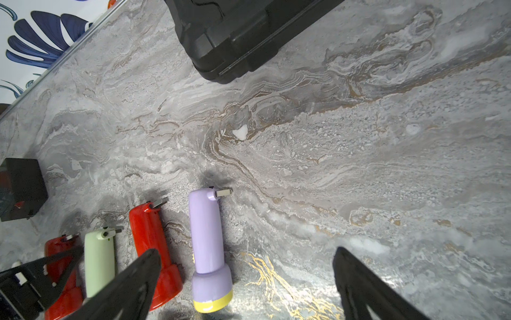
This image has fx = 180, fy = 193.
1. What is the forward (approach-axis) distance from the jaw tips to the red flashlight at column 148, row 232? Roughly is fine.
0.11 metres
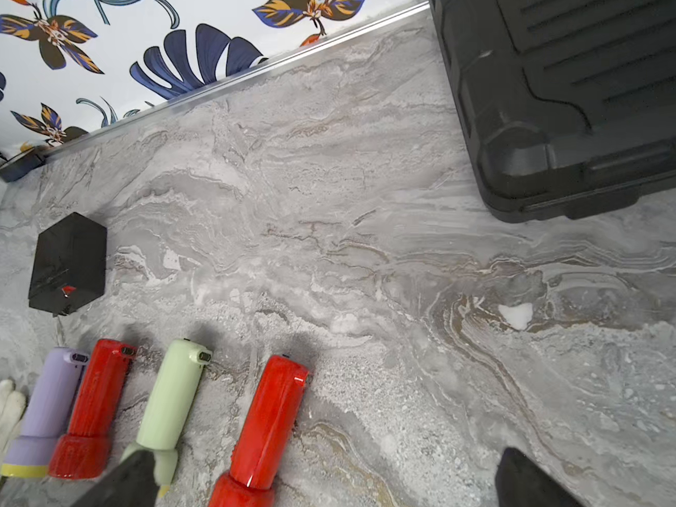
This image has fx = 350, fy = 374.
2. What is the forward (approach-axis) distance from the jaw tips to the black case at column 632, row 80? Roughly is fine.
0.15 metres
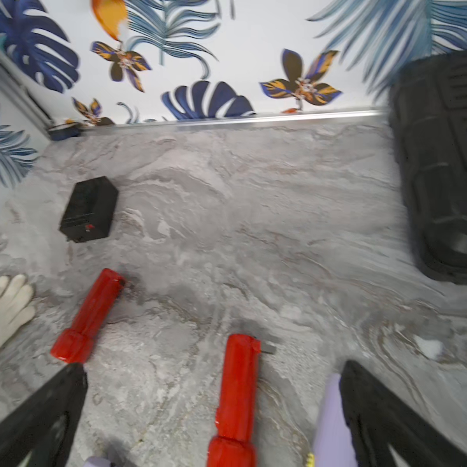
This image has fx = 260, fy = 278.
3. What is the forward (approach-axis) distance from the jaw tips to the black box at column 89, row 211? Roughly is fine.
0.34 metres
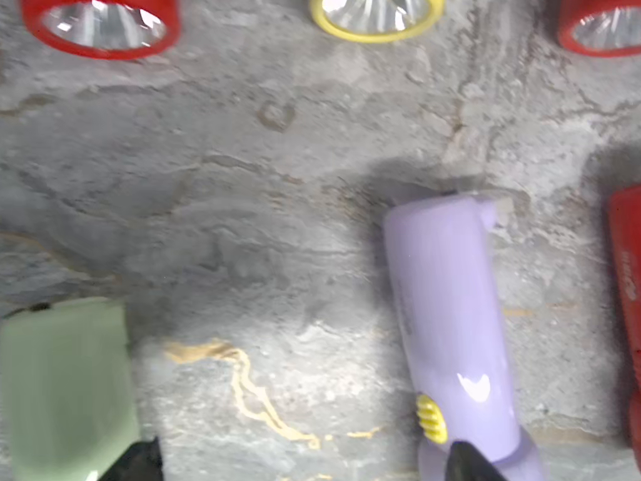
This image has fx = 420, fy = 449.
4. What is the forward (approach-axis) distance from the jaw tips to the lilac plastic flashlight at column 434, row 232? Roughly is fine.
0.07 metres
